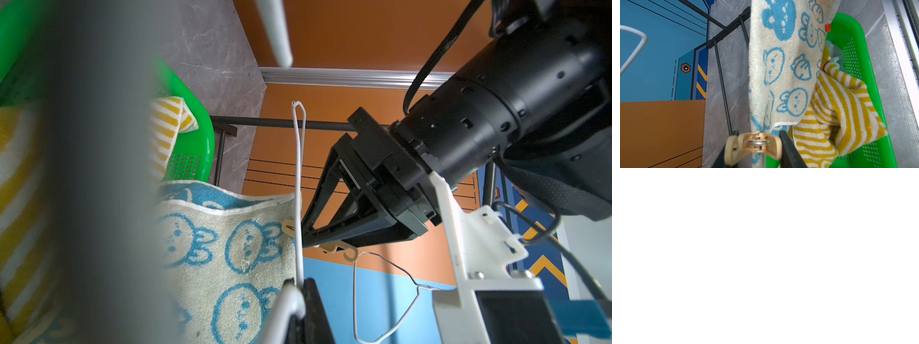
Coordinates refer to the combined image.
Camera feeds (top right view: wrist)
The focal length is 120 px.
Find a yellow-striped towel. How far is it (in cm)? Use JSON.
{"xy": [842, 105], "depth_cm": 21.0}
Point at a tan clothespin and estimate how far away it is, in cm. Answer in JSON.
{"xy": [755, 145], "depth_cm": 7.5}
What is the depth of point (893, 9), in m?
0.306
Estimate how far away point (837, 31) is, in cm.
29.7
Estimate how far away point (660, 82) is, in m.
0.462
